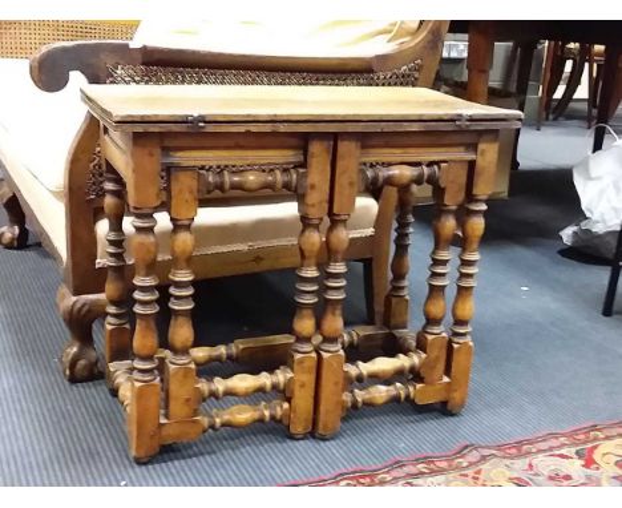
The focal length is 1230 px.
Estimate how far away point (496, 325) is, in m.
2.857
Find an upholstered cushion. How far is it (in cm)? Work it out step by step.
Location: (279, 37)
Endpoints: (136, 35), (410, 37)
Size in pixels = √((410 − 136)² + (37 − 35)²) = 274 px
Actual size ≈ 58.8 cm
Distance from the camera = focal length × actual size ÷ size in pixels = 1230 × 58.8 ÷ 274 = 264.0 cm
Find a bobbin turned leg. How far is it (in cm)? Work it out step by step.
Location: (145, 298)
Endpoints: (145, 133), (145, 460)
Size in pixels = 460 − 133 = 327 px
Actual size ≈ 55.9 cm
Distance from the camera = focal length × actual size ÷ size in pixels = 1230 × 55.9 ÷ 327 = 210.3 cm
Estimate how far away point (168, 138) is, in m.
2.014
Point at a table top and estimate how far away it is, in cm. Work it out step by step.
Location: (277, 105)
Endpoints: (85, 101), (520, 113)
Size in pixels = √((520 − 85)² + (113 − 101)²) = 435 px
Actual size ≈ 75.8 cm
Distance from the camera = focal length × actual size ÷ size in pixels = 1230 × 75.8 ÷ 435 = 214.3 cm
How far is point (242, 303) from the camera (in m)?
2.928
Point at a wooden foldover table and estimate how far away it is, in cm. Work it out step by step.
Location: (322, 189)
Endpoints: (106, 317), (517, 125)
Size in pixels = √((517 − 106)² + (317 − 125)²) = 454 px
Actual size ≈ 80.0 cm
Distance from the camera = focal length × actual size ÷ size in pixels = 1230 × 80.0 ÷ 454 = 216.7 cm
